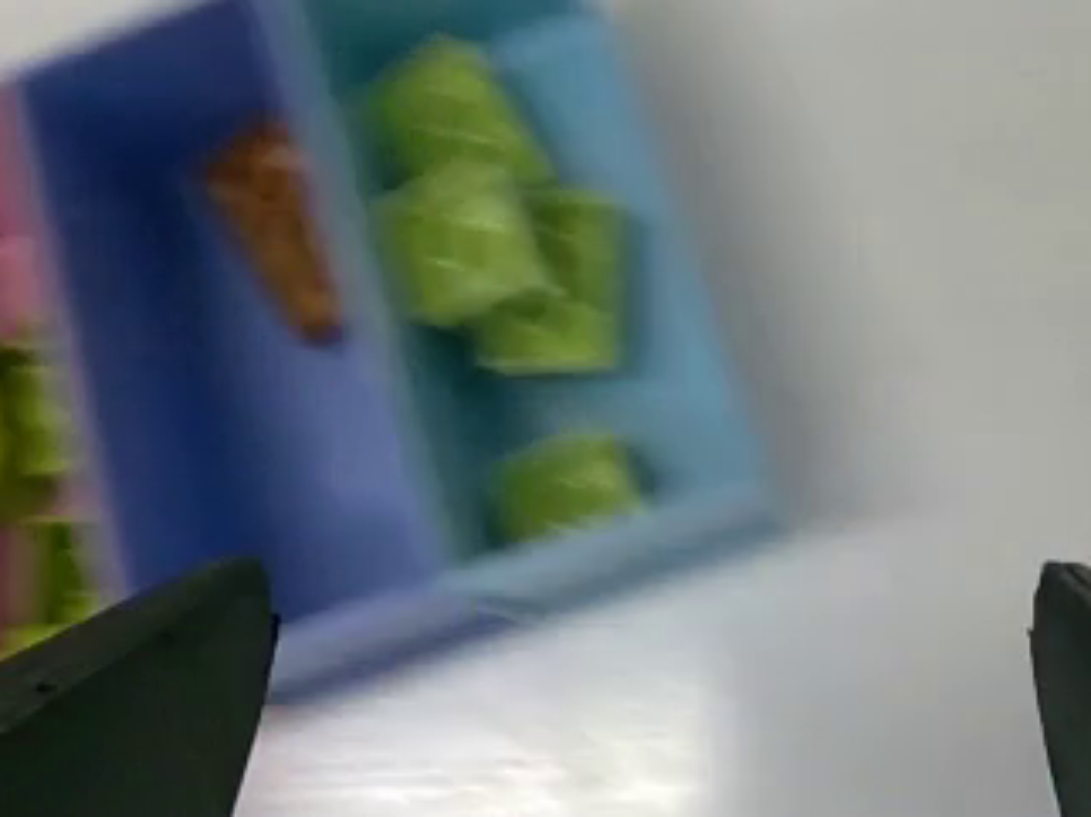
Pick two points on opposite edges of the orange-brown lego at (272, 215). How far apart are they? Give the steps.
True span ≈ 6.3 cm
Opposite edges: (234, 137), (334, 338)
Span in pixels = √((334 - 234)² + (338 - 137)²) = 225 px
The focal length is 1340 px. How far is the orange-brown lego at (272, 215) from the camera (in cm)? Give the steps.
Depth = focal length × true span / span in pixels = 1340 × 6.3 / 225 = 37.5 cm
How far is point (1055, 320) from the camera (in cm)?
35.3
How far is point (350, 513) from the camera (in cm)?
36.8
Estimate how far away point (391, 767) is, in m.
0.35
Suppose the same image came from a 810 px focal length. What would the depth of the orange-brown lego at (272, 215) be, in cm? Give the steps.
Depth = focal length × true span / span in pixels = 810 × 6.3 / 225 = 22.7 cm
